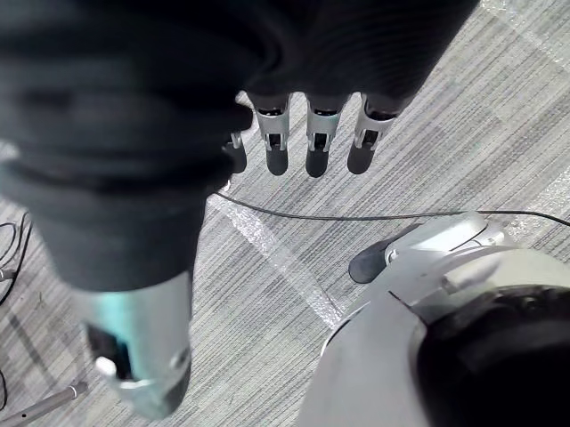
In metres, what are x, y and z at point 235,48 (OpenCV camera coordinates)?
(-0.008, -0.033, 0.051)

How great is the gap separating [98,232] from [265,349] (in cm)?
64.4

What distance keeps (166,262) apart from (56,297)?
981 mm

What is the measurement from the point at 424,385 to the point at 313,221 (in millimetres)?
503

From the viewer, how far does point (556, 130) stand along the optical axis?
50.2cm

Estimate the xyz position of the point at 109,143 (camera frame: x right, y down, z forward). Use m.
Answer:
(-0.028, -0.014, 0.046)

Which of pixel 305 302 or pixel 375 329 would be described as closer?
pixel 375 329

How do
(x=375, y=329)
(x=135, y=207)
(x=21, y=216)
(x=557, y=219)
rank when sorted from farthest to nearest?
(x=21, y=216), (x=557, y=219), (x=375, y=329), (x=135, y=207)

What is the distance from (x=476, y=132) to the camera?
1.750 ft

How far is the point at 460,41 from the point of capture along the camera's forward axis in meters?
0.541

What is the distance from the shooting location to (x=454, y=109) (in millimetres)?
543

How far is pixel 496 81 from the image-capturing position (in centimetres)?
52.6

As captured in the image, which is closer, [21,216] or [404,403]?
[404,403]

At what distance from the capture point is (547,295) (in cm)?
12.9

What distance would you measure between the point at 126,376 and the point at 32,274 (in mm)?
1028

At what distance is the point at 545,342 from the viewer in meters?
0.104

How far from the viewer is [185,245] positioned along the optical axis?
0.066m

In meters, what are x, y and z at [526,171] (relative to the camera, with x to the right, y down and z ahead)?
(0.474, -0.101, 0.514)

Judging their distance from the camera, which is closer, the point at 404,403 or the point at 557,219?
the point at 404,403

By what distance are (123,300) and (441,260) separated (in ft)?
0.749

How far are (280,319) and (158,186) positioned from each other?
0.612 meters

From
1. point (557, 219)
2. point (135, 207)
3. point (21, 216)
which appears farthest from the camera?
point (21, 216)

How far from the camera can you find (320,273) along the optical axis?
0.600m
